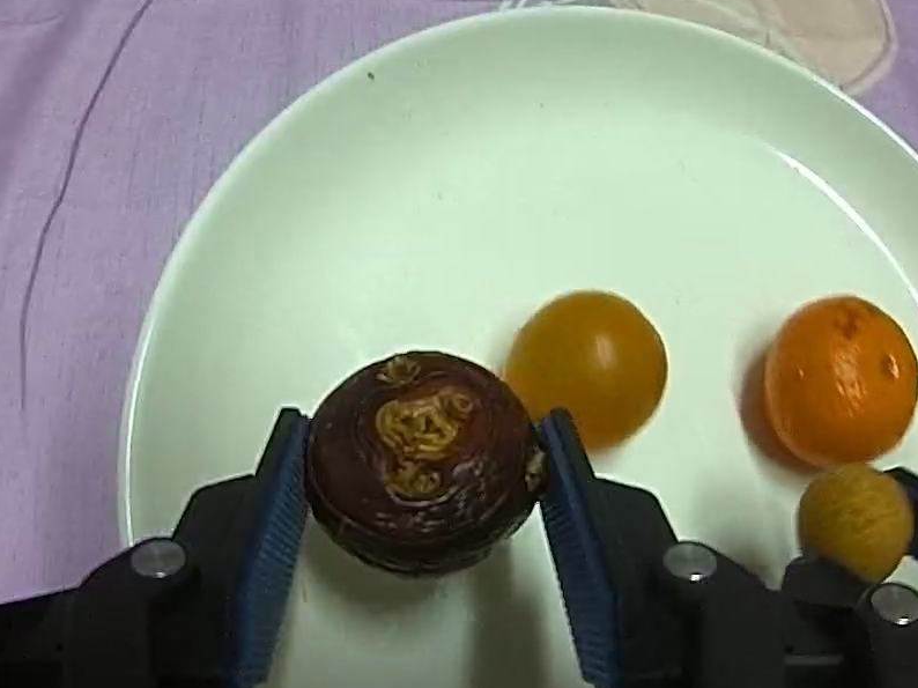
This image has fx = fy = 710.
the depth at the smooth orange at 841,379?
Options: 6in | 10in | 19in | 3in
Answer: 6in
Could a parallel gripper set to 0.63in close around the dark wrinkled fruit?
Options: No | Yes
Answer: No
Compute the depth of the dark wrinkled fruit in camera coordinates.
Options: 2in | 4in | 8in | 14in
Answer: 4in
